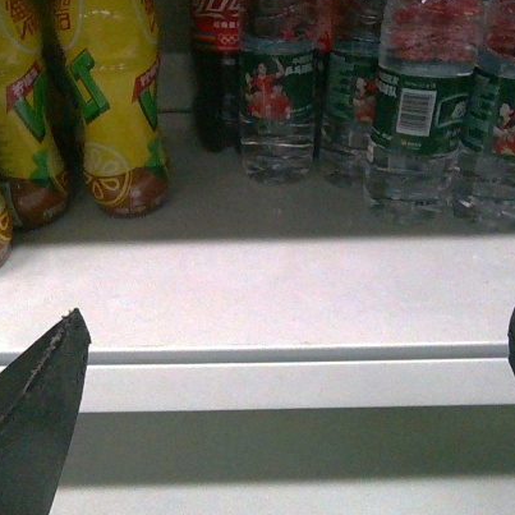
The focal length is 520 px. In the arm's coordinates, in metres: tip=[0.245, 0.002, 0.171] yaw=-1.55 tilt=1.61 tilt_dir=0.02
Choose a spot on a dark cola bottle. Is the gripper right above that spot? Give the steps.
Dark cola bottle: pixel (214, 17)
Spot straight below the gripper: below the picture
Gap right in the picture ≈ -0.037 m
Gap up in the picture ≈ 0.395 m
Picture right, in the arm's axes = (cos(yaw), sin(yaw)) = (cos(-1.55), sin(-1.55)) = (0.021, -1.000)
Picture up, in the arm's axes = (-sin(yaw), cos(yaw)) = (1.000, 0.021)
Move = gap right * picture right + gap up * picture up = -0.037 * (0.021, -1.000) + 0.395 * (1.000, 0.021) = (0.394, 0.045) m
New position = tip + move = (0.245, 0.002) + (0.394, 0.045) = (0.639, 0.047) m
Distance to move = sqrt(0.394^2 + 0.045^2) = 0.397 m
Lined up (within 0.02 m)? 0.397 >= 0.02, so no
